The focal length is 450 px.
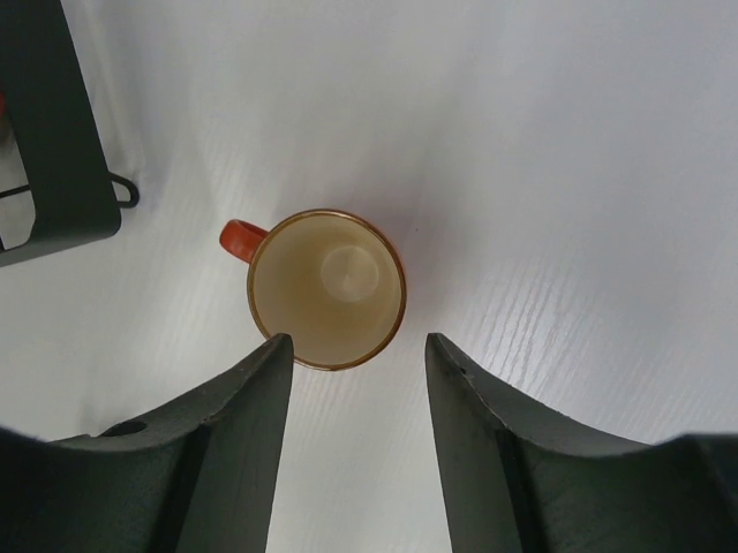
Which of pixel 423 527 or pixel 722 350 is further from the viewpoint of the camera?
pixel 423 527

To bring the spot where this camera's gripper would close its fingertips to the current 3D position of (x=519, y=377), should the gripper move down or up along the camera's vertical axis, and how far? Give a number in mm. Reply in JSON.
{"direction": "down", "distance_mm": 29}

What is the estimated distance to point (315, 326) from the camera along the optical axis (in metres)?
0.20

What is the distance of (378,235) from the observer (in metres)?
0.17

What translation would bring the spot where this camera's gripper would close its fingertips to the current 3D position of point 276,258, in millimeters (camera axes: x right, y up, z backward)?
(-35, 29, -41)

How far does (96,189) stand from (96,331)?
0.305 ft

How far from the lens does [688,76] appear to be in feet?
0.64

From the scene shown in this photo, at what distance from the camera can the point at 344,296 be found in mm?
228

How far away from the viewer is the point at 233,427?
0.08 meters

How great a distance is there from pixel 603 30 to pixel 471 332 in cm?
14.9

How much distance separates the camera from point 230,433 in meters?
0.08

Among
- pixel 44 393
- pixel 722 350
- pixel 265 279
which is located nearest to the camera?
pixel 265 279

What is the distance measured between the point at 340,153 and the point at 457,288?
0.288ft

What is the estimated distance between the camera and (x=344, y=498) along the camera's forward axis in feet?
0.83

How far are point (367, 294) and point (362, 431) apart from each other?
7.7 centimetres

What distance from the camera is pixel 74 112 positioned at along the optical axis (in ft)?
0.67

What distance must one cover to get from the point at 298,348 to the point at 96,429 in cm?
17.2

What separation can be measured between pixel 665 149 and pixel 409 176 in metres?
0.12

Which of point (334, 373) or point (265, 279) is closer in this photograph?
point (265, 279)

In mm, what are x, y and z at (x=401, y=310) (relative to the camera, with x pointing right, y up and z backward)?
(13, -12, -175)

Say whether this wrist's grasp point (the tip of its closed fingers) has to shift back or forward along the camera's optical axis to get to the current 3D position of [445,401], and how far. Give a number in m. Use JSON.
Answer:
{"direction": "back", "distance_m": 0.036}

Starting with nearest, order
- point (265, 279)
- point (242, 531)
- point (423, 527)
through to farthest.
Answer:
point (242, 531), point (265, 279), point (423, 527)

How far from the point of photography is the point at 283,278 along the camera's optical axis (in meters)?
0.20

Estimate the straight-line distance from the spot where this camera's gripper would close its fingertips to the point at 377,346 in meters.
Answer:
0.03

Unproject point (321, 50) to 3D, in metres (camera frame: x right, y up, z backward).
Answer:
(-0.023, 0.110, -0.215)

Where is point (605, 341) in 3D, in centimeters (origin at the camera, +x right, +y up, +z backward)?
(11.5, -3.0, -21.7)

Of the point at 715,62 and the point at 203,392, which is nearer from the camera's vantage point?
the point at 203,392
